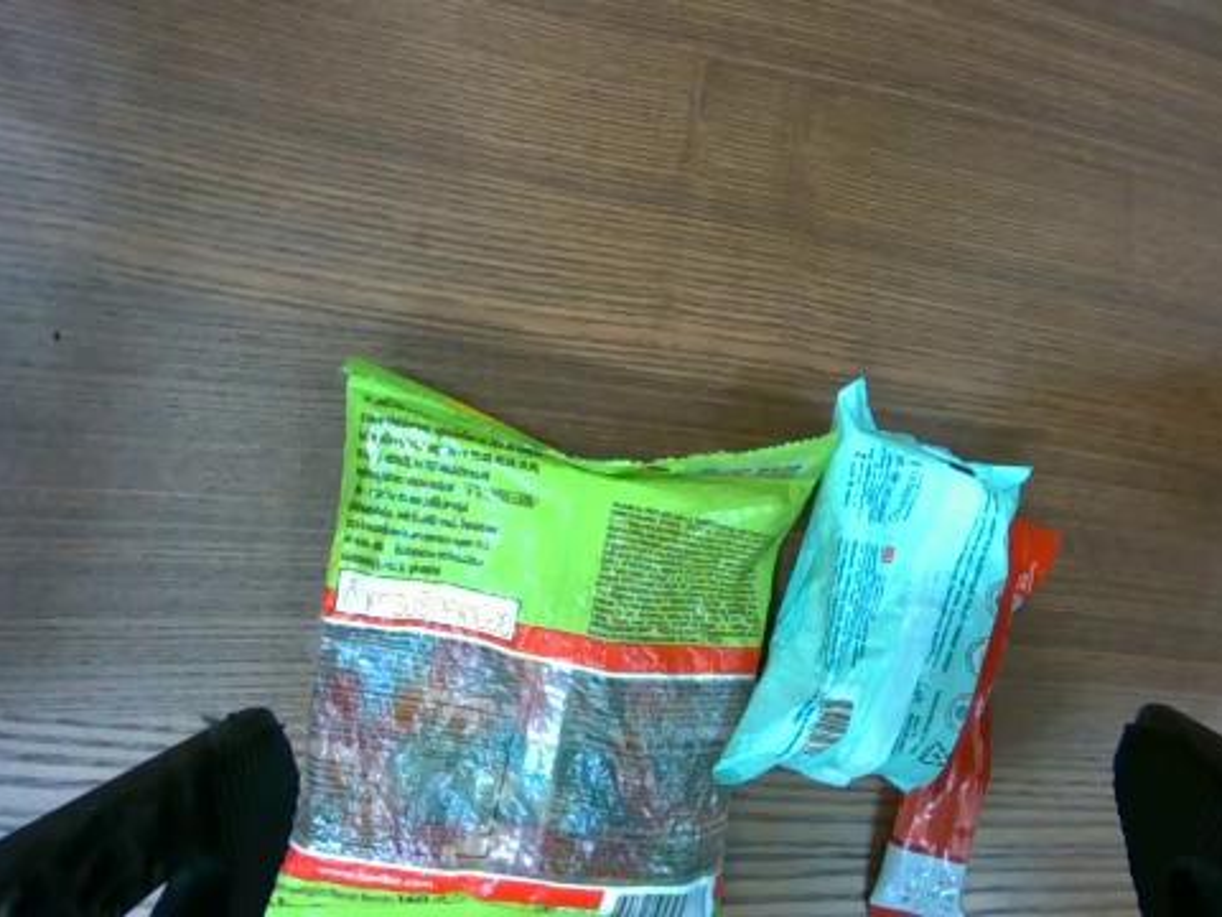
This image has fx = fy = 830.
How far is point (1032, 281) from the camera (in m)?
0.30
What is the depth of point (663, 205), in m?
0.26
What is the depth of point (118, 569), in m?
0.23
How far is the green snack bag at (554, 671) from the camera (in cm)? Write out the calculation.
Physical span ≈ 12.3 cm
Opposite edges: (321, 638), (747, 699)
Span in pixels = √((747 - 321)² + (699 - 638)²) = 430 px
Distance from the camera = focal length · physical span / span in pixels = 830 · 12.3 / 430 = 23.7 cm
